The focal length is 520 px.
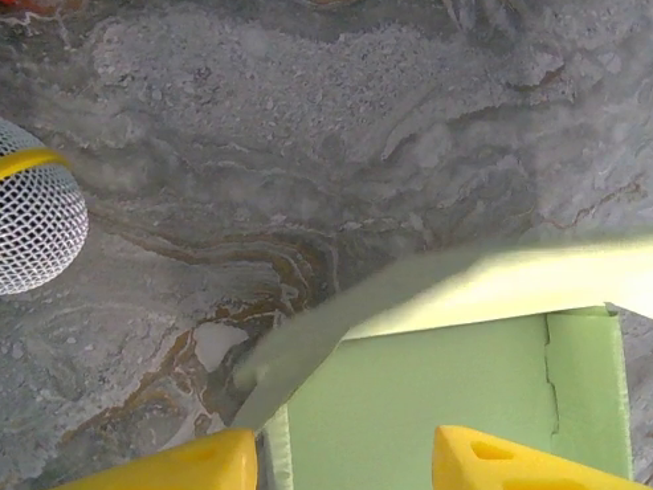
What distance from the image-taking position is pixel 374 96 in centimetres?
24.0

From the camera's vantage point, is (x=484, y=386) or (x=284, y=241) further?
(x=484, y=386)

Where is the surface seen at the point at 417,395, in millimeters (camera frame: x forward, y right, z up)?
(237, 42, -69)

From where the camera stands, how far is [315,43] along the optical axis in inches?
9.14

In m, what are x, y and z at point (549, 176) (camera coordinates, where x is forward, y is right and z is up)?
(0.268, 0.116, 0.035)

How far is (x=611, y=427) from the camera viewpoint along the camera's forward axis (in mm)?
227

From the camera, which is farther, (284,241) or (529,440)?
(529,440)

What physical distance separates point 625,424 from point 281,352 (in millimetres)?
154

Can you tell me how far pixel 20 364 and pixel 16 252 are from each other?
5.9 cm

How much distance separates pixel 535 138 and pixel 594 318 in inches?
3.77

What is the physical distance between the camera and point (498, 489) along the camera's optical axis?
66mm

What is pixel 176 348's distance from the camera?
8.16 inches

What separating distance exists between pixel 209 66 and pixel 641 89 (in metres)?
0.239

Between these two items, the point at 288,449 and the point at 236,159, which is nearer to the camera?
the point at 288,449

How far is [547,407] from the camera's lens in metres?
0.256

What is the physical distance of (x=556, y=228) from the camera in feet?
0.879

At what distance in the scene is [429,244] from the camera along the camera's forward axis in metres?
0.244

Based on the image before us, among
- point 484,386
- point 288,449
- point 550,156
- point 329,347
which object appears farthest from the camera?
point 550,156

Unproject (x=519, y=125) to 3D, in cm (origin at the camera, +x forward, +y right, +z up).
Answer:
(26.4, 9.8, 6.1)

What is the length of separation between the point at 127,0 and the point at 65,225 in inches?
3.98

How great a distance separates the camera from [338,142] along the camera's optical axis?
0.765 feet

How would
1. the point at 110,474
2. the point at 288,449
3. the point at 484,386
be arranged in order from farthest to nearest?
the point at 484,386 > the point at 288,449 > the point at 110,474

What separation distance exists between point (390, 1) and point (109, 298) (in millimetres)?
181
